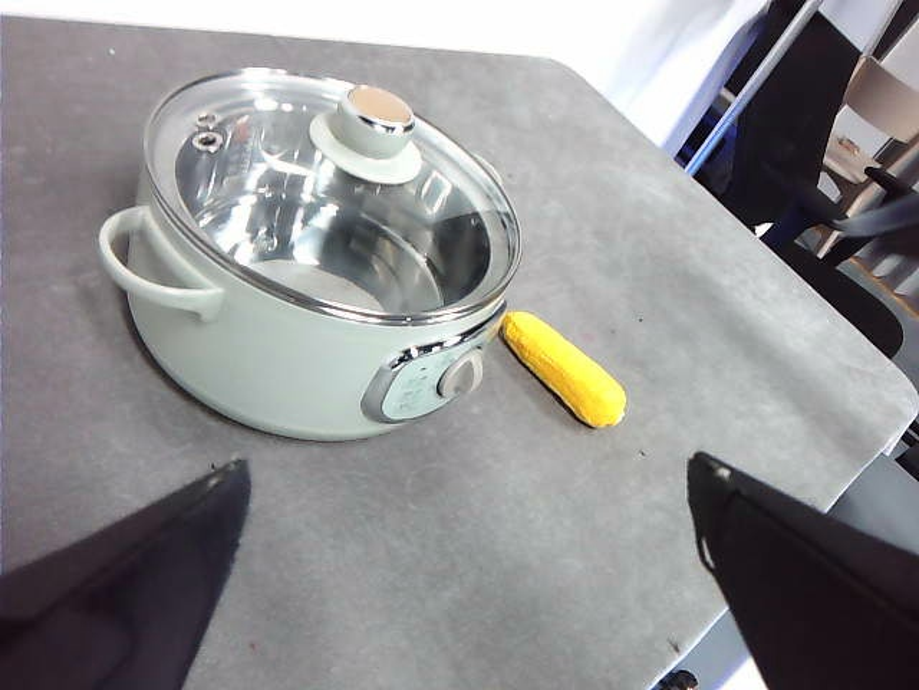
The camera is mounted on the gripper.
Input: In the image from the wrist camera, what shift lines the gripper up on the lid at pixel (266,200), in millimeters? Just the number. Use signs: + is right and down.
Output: [-151, -3]
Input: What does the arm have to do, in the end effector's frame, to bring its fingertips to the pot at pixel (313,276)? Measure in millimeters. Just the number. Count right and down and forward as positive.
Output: [-127, 61, 401]
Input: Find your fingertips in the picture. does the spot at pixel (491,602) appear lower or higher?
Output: lower
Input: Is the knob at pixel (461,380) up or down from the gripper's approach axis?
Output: down
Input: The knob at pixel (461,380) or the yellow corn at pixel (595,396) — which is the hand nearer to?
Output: knob
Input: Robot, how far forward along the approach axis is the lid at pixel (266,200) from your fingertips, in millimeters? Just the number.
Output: 375
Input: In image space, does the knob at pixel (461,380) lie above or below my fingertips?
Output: above
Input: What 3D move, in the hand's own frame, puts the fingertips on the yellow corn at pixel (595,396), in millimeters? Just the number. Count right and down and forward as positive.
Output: [104, 158, 380]
